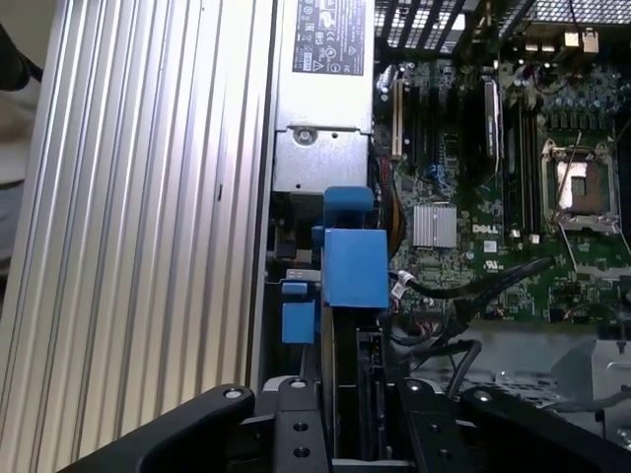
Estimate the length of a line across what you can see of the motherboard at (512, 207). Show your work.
Actual span ≈ 27.3 cm
Edges: (509, 318), (517, 63)
Span in the image = sqrt((517 - 509)^2 + (318 - 63)^2) = 255 px
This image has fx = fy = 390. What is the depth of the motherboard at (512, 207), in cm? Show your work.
Distance from the camera = focal length * actual span / span in the image = 390 * 27.3 / 255 = 41.8 cm
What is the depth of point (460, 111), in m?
0.412
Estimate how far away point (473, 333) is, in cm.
39.9
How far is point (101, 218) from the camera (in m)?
0.421
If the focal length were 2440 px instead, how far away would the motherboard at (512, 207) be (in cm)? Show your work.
Distance from the camera = focal length * actual span / span in the image = 2440 * 27.3 / 255 = 261.2 cm
